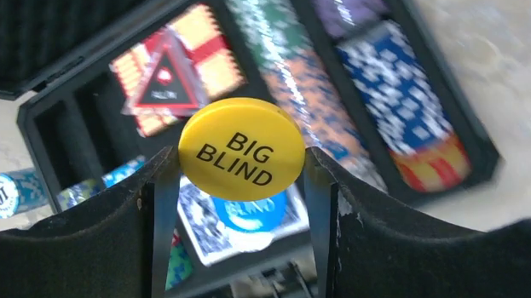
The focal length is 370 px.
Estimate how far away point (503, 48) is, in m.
0.26
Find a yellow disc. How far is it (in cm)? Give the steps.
Position in the image: (240, 141)
Edges: (178, 149), (304, 149)
Size in pixels = 304 - 178 = 126 px
True size ≈ 4.7 cm
Distance = focal length × true size / size in pixels = 370 × 4.7 / 126 = 13.8 cm
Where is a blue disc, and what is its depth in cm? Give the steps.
Position in the image: (253, 216)
Edges: (218, 215), (285, 211)
Size in pixels = √((285 - 218)² + (215 - 211)²) = 67 px
True size ≈ 4.6 cm
Distance = focal length × true size / size in pixels = 370 × 4.6 / 67 = 25.4 cm
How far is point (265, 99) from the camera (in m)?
0.26
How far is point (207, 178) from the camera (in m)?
0.14
